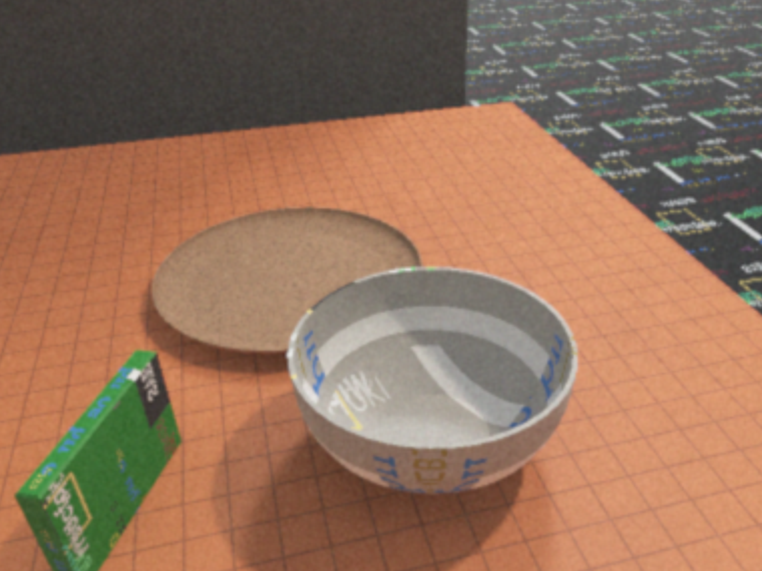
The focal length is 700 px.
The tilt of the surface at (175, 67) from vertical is 0 deg.
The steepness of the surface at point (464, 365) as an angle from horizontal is 41 deg.
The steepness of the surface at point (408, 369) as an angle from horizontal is 38 deg.
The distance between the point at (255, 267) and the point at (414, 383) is 131 mm.
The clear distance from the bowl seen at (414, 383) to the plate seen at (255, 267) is 19 mm.
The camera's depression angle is 33 deg.
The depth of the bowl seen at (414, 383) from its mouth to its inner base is 45 mm.
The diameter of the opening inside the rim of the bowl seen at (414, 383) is 99 mm.
